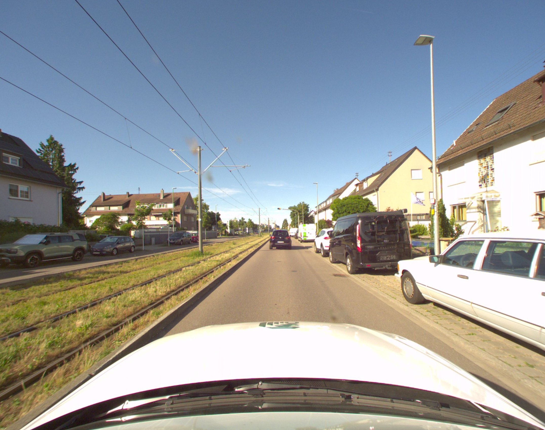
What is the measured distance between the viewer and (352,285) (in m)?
6.81

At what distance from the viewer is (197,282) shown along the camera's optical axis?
7.49 meters

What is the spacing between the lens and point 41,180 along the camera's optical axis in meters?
23.8

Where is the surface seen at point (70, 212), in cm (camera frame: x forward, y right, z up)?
(3405, -2766, 29)

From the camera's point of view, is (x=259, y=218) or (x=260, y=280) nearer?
(x=260, y=280)

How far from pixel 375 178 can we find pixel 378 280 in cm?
3104

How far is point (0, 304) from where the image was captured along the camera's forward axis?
5705 mm

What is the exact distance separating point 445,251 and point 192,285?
6.23 meters

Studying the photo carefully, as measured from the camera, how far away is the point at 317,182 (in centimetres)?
3847

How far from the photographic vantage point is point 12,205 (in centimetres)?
2135

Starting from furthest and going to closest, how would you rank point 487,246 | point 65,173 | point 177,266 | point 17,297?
point 65,173 → point 177,266 → point 17,297 → point 487,246

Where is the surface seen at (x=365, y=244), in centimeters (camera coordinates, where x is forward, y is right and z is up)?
(763, 293, -92)

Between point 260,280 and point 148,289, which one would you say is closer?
point 148,289

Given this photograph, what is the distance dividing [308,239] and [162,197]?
152ft

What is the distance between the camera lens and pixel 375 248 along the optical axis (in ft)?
25.1

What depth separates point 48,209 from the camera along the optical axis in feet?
80.7

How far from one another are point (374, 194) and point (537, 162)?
19.4 metres

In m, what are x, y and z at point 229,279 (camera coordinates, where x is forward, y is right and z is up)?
(7.71, -1.35, -2.03)

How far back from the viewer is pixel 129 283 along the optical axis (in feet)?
25.0

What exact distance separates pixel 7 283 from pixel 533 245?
12249 mm

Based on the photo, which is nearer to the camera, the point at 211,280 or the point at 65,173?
the point at 211,280

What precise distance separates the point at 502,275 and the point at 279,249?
16.9 meters

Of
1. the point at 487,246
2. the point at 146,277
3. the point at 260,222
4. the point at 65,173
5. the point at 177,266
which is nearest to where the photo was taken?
the point at 487,246
